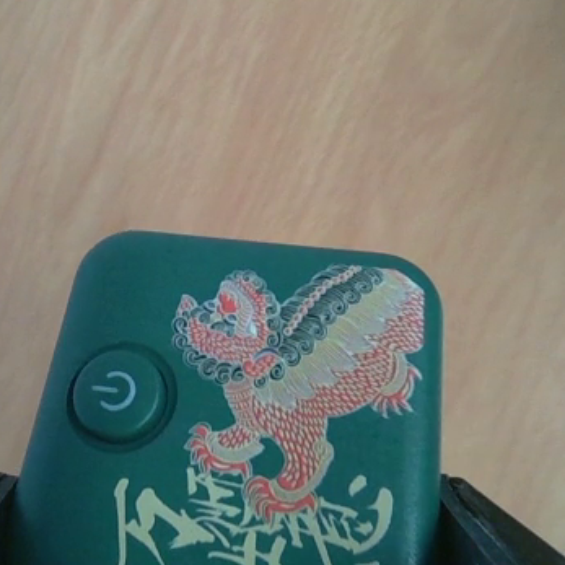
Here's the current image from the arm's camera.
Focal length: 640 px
measured depth of the dark green cube at (228, 487)	0.08 metres
distance between the round button at (119, 389) and the dark green cube at (228, 487)	0.02 metres
